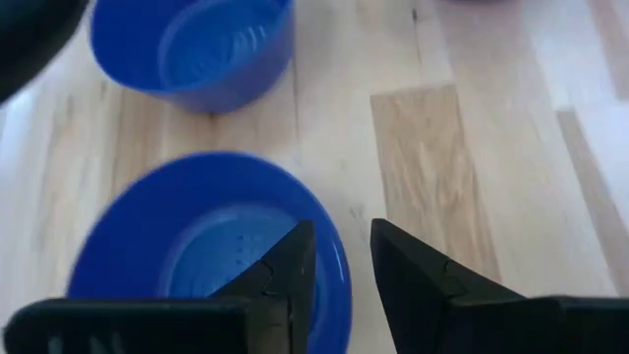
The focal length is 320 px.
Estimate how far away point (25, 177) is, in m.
0.220
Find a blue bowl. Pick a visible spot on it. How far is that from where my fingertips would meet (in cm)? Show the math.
Where the fingertips would meet: at (346, 236), depth ≈ 11.0 cm
Blue bowl: at (198, 52), depth ≈ 22.1 cm
Forward = object depth - fingertip depth = 22.1 - 11.0 = 11.1 cm
Right of the fingertips ≈ -9.3 cm
Down from the fingertips ≈ -10.8 cm
Straight-line distance = √(forward² + right² + down²) = √(11.1² + (-9.3)² + (-10.8)²) = 18.1 cm
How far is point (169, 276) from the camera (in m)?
0.172
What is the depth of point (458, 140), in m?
0.170
